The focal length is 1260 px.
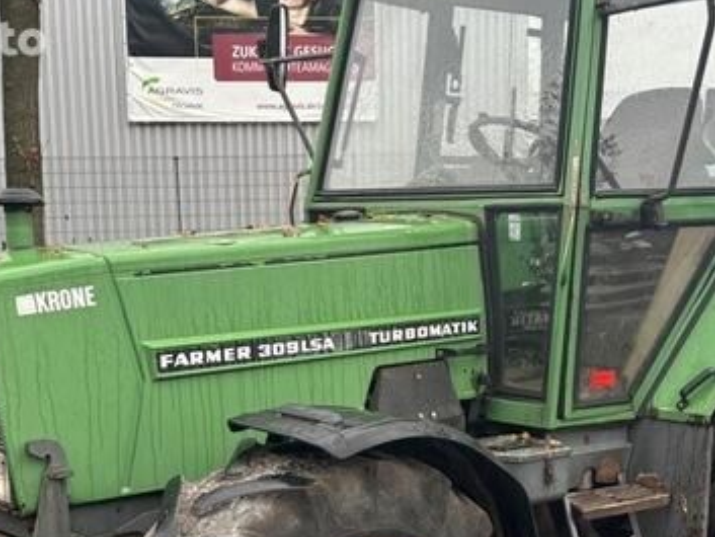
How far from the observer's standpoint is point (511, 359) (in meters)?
4.13

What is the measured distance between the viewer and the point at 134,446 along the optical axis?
352cm

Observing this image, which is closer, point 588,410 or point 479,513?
point 479,513

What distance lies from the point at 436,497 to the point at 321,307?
32.4 inches

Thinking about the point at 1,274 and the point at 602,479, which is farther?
the point at 602,479

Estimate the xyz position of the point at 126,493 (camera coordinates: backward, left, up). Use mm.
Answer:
(-3522, 654, -636)

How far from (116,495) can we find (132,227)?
574 inches

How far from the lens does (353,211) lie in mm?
4470

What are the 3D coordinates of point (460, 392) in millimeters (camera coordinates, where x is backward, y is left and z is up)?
(-4104, -338, -406)

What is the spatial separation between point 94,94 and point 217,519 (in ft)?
60.1

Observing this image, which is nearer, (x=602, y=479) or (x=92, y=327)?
(x=92, y=327)

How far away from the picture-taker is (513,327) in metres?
4.11

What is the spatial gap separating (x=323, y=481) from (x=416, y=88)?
73.0 inches

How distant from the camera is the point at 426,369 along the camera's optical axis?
4010 mm

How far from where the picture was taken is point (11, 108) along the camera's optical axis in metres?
11.7

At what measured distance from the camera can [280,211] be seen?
19.4 metres

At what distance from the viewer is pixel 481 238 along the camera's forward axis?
411 centimetres

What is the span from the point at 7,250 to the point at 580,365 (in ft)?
6.00

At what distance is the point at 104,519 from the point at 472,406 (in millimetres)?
1326

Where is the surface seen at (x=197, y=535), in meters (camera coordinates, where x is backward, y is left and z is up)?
(-2.92, 0.38, -0.63)

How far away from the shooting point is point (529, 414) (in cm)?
405
